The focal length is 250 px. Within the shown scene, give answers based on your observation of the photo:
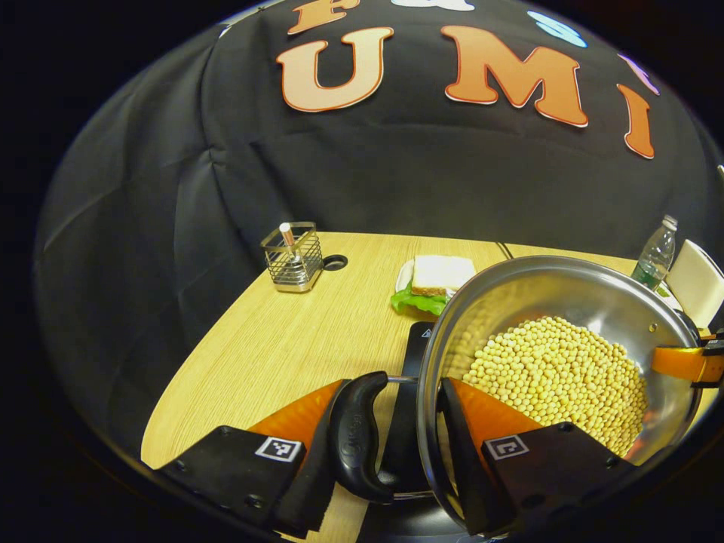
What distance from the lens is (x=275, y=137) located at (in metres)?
0.501

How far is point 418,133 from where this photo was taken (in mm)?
419

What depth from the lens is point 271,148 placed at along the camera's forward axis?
1.715 feet

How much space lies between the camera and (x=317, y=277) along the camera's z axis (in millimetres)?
488

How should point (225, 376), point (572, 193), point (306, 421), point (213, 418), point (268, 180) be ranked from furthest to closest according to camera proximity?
1. point (268, 180)
2. point (572, 193)
3. point (225, 376)
4. point (213, 418)
5. point (306, 421)

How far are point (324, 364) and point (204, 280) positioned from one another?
528 millimetres

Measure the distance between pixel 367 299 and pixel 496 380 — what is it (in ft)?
0.985

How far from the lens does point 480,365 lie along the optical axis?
6.39 inches

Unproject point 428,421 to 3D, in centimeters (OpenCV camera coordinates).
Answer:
(2.8, 7.8, 8.7)

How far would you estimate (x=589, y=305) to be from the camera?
15.6 cm

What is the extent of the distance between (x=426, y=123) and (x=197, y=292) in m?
0.770

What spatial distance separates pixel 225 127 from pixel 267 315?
60.5 cm

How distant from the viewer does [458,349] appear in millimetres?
159

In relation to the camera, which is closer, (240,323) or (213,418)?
(213,418)

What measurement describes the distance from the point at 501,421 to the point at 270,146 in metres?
0.701

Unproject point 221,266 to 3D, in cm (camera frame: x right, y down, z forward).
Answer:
(-43.8, -1.8, 65.8)

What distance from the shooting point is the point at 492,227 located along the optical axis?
511 millimetres

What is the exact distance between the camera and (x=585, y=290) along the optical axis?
15.5 cm

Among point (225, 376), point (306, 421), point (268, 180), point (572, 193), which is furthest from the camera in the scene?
point (268, 180)

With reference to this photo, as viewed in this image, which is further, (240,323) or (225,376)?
(240,323)

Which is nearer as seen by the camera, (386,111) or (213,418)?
(213,418)

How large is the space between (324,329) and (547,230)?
568 mm

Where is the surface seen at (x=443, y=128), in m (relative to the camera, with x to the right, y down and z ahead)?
(0.159, -0.337, 0.395)
